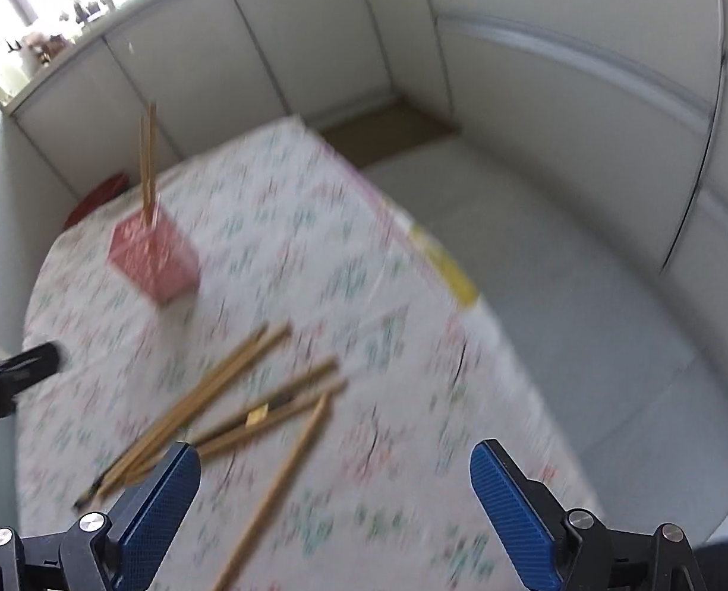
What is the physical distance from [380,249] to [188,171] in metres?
0.483

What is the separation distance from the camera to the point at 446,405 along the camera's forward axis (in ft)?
0.800

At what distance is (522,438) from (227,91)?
1.237m

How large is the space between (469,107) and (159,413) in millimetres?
1007

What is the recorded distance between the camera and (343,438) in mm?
249

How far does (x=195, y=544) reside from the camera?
215 mm

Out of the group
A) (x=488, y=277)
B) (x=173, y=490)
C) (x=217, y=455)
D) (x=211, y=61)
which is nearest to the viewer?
(x=173, y=490)

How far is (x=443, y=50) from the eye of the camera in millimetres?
815

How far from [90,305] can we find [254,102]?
912mm

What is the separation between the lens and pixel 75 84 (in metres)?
0.731

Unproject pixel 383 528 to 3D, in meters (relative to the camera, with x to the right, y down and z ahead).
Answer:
(0.015, 0.148, 0.201)

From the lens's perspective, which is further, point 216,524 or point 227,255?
point 227,255

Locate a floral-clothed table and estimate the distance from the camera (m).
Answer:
(394,307), 0.308 m

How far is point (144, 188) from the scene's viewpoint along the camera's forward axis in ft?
1.168

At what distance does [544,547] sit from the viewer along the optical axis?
0.192 feet

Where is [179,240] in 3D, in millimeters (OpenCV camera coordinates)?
(-220, -72, 399)

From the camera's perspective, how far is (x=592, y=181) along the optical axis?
619 millimetres

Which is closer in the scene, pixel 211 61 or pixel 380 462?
pixel 380 462
